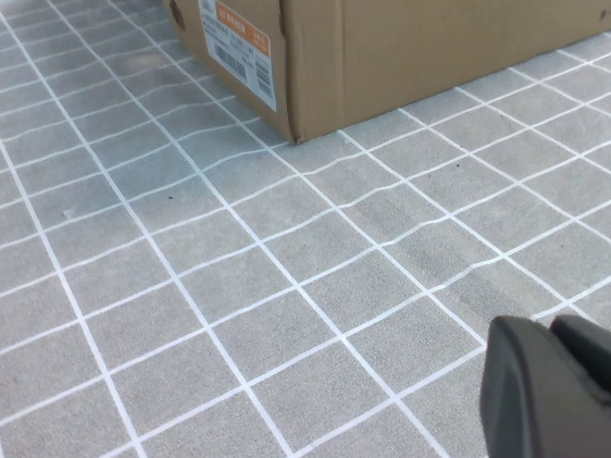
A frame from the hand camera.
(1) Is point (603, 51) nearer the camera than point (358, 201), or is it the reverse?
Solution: point (358, 201)
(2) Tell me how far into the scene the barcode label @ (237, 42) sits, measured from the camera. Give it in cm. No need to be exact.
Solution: 43
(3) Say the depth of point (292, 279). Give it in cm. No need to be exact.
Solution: 33
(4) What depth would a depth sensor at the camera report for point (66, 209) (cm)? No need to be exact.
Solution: 39
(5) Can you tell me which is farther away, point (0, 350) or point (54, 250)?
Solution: point (54, 250)
